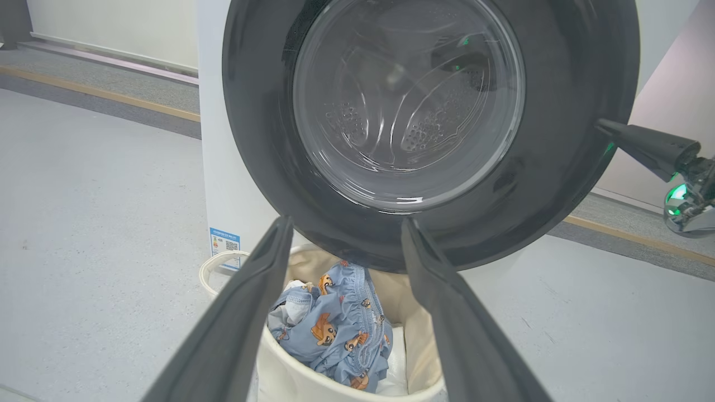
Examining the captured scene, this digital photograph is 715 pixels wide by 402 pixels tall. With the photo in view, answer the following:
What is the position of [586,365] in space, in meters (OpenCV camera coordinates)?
(0.580, 0.428, 0.662)

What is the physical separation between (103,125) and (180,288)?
3.172ft

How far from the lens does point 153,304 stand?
555 millimetres

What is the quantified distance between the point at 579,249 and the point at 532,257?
12.42 inches

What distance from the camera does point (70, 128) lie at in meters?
1.02

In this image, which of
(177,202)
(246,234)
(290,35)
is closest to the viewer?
(290,35)

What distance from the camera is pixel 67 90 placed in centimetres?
101.7

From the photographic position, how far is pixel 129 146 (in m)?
1.01

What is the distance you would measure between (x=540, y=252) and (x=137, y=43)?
1.80 m

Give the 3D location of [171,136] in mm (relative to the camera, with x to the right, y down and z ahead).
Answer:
(-790, -257, 1140)

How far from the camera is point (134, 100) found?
1017mm

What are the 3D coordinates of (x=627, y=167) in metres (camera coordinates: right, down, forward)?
(1.409, -0.157, 1.366)

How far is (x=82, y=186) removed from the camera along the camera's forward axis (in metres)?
0.78

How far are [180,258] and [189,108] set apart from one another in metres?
0.67

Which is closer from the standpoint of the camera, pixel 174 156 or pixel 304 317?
pixel 304 317

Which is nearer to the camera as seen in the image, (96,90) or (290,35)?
(290,35)

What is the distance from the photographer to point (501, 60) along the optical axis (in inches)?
13.93

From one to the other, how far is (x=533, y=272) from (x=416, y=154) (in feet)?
2.53

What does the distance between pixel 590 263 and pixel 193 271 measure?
4.550 feet

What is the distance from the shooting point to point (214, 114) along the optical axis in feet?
1.40

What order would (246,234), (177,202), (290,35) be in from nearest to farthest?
(290,35) < (246,234) < (177,202)

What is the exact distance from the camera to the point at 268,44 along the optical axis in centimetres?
35.3
